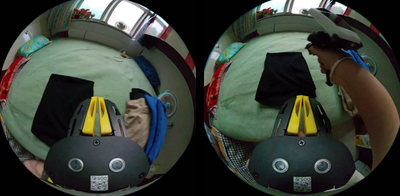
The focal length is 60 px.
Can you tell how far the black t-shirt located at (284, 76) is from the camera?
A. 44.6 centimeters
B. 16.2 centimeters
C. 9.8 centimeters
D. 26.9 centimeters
D.
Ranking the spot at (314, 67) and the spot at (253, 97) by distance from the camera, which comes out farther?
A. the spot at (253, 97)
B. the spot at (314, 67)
B.
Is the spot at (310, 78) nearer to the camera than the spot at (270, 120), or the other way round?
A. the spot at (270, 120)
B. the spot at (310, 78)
A.
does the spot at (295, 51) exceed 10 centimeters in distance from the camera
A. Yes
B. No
A.
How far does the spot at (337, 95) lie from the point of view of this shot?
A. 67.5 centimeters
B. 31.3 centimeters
B.
